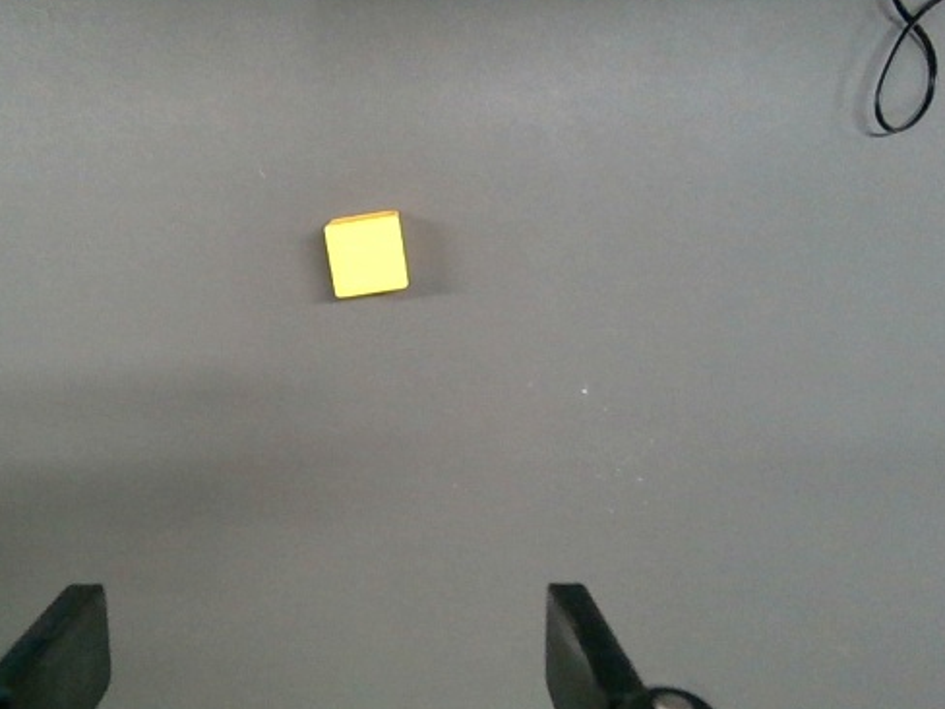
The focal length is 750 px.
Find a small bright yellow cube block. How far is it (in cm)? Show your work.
Pixel: (366, 256)
Endpoints: (360, 216), (372, 293)
Size in the image = sqrt((372 - 360)^2 + (293 - 216)^2) = 78 px
Actual size: about 5.2 cm
Distance from the camera = focal length * actual size / size in the image = 750 * 5.2 / 78 = 50.0 cm
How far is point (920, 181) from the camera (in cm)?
53.0
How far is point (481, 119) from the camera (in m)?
0.534
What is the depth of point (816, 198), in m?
0.536
